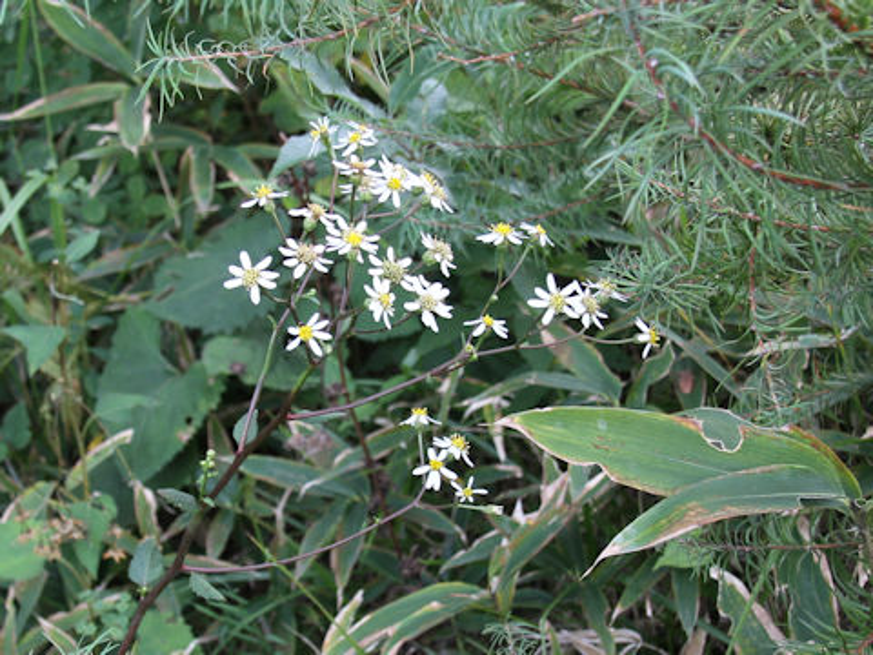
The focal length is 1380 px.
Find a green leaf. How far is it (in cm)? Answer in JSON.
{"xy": [672, 444], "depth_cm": 54.6}
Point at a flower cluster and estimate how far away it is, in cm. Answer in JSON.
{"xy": [402, 273], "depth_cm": 53.1}
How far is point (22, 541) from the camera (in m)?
0.697
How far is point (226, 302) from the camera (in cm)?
79.2
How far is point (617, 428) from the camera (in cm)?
54.9
